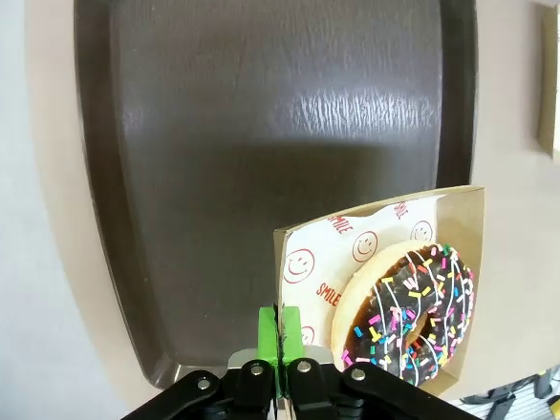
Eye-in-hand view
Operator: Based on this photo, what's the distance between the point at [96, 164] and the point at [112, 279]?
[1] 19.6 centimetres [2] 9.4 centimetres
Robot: [2] 9.4 centimetres
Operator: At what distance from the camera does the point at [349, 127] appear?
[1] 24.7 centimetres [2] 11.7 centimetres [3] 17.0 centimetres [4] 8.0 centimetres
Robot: [1] 24.7 centimetres
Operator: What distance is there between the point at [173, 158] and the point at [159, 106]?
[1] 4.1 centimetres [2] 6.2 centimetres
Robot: [1] 4.1 centimetres
